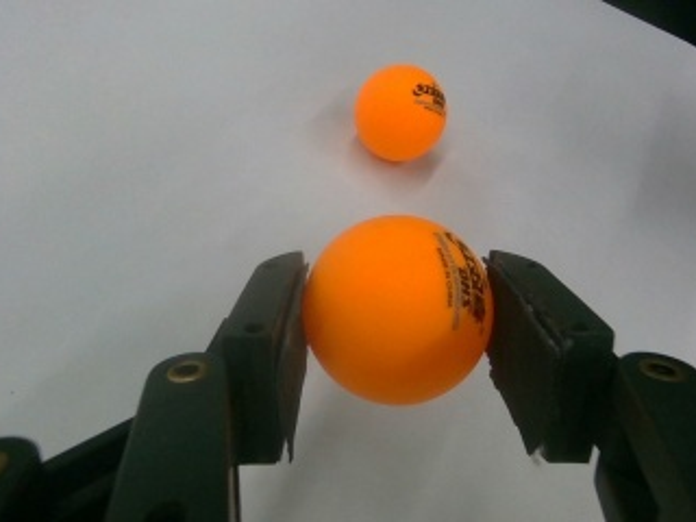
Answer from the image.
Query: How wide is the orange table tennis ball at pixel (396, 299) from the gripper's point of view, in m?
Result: 0.034 metres
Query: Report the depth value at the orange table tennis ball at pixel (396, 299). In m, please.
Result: 0.074 metres
